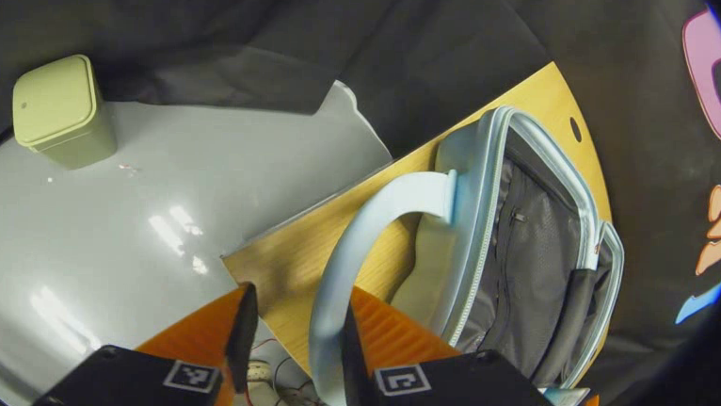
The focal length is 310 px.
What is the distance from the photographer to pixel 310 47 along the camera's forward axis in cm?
67.3

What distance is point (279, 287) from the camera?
148 mm

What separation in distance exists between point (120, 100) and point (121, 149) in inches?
7.02

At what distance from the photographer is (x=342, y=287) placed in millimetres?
110

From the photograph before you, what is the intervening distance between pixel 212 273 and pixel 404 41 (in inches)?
37.65

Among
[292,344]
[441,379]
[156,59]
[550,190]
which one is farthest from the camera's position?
[156,59]

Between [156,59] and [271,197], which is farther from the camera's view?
[271,197]

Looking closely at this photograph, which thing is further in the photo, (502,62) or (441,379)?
(502,62)

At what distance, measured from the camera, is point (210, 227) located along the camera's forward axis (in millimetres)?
819

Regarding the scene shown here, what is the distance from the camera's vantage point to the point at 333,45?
2.300 feet

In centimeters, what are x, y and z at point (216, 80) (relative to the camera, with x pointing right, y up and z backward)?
(-37.7, 37.0, -67.6)

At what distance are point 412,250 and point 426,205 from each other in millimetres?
51

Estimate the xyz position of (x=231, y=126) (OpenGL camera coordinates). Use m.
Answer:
(-0.407, 0.272, -0.863)

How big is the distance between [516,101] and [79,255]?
114.1 cm

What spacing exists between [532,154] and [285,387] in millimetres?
1047

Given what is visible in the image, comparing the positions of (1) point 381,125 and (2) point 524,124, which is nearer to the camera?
(2) point 524,124

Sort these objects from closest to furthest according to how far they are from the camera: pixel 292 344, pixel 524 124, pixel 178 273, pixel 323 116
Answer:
1. pixel 292 344
2. pixel 524 124
3. pixel 178 273
4. pixel 323 116

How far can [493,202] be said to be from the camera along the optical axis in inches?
5.45

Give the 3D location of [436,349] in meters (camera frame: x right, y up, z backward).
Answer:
(0.028, -0.057, -0.090)

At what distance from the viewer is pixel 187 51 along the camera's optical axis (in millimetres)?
517

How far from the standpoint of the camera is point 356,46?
0.742m

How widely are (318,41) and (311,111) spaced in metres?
0.337

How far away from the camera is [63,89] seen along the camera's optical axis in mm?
368
